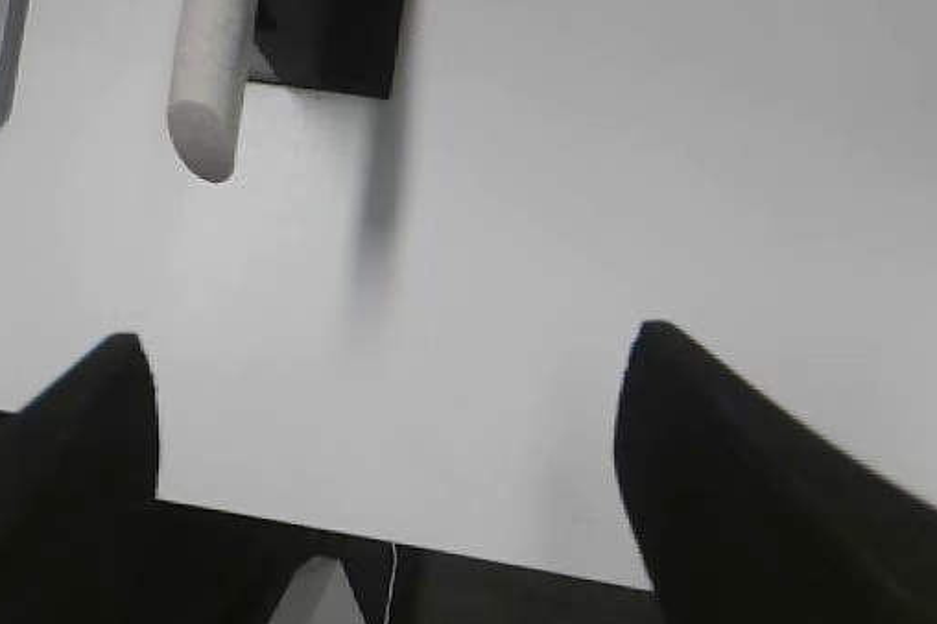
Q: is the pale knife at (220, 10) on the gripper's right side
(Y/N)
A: N.
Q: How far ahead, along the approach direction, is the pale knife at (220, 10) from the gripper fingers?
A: 0.167 meters.
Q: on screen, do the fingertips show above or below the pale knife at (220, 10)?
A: Below.
